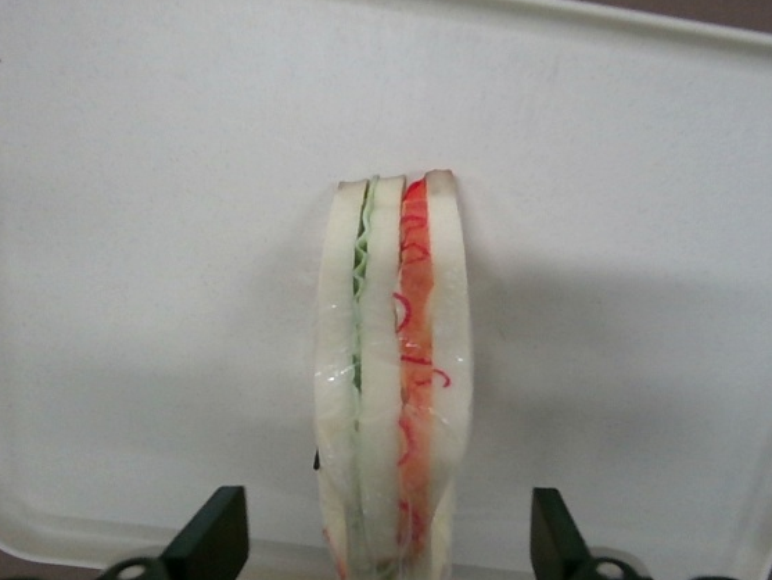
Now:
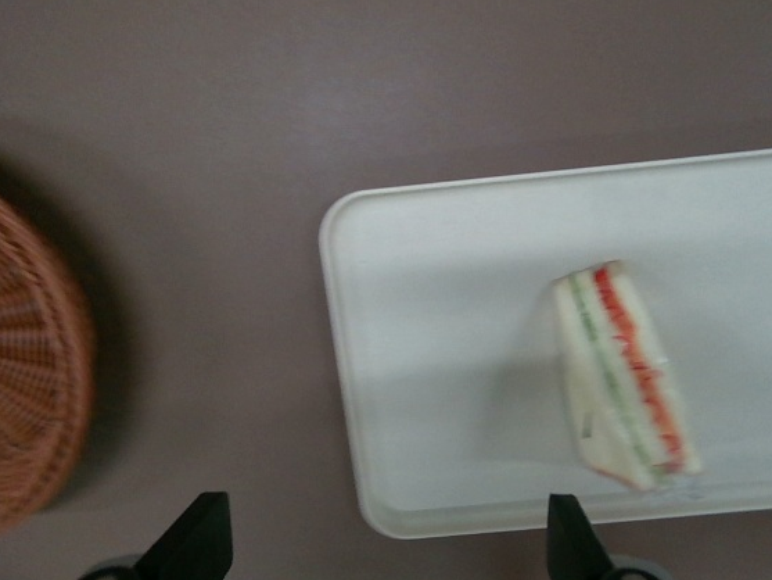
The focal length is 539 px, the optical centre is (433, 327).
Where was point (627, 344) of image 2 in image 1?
[407, 313]
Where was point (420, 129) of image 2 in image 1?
out of view
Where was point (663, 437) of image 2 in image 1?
[398, 503]
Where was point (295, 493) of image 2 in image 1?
out of view
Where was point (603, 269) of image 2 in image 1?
[422, 181]
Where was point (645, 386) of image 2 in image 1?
[409, 396]
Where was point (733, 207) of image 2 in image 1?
[665, 132]
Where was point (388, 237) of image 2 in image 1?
[49, 23]
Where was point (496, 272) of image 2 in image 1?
[242, 143]
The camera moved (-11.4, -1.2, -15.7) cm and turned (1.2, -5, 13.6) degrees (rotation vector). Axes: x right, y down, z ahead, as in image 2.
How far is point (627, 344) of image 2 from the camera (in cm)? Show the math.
In image 1: (407, 313)
Lens distortion: small
Without the rotation = (407, 313) rotated by (-1.2, 5, -13.6) degrees = (452, 325)
Parallax in x = 452 - 627 = -175 px
Pixels from centre = 452 - 433 = 19 px
Depth = (focal length × move right - pixels from centre × move ahead) / parallax = (539 × (-11.4) - 19 × (-15.7)) / (-175) = (-6144.6 - (-298.3)) / (-175) = -5846.3 / (-175) = 33.4 cm
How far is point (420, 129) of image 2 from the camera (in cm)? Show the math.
In image 1: out of view, so can't triangulate
Depth ≈ 34.9 cm
